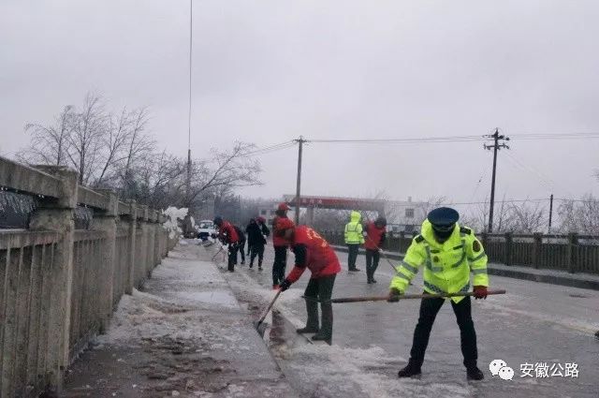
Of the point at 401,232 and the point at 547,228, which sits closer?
the point at 401,232

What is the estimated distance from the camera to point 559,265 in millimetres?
22641

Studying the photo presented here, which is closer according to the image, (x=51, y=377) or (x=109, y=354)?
(x=51, y=377)

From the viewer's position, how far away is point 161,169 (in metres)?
38.9

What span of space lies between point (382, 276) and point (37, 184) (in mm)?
16814

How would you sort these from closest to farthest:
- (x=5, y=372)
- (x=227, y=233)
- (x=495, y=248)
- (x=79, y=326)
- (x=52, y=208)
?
(x=5, y=372), (x=52, y=208), (x=79, y=326), (x=227, y=233), (x=495, y=248)

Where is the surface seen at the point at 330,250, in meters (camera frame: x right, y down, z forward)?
(0.39, 0.63, 9.20)

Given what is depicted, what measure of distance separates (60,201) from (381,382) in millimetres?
3174

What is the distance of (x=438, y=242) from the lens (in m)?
6.55

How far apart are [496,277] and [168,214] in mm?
11105

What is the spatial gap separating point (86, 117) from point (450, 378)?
2866 cm

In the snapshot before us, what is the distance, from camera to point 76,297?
580 cm

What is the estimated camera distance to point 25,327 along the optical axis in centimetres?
423

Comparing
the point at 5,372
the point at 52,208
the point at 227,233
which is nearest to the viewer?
the point at 5,372

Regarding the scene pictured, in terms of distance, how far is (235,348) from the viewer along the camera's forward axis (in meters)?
7.28

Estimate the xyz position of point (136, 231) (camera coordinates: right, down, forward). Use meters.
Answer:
(-2.40, 0.48, 10.98)

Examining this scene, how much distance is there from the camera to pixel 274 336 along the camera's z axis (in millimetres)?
9141

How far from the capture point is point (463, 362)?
272 inches

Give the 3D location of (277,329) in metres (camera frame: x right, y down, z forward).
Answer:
(-0.29, 1.70, 9.76)

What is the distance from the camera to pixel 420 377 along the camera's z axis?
6.65 metres

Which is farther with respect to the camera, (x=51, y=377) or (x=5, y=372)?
(x=51, y=377)

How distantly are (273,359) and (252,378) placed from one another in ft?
3.11

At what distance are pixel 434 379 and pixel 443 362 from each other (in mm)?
853
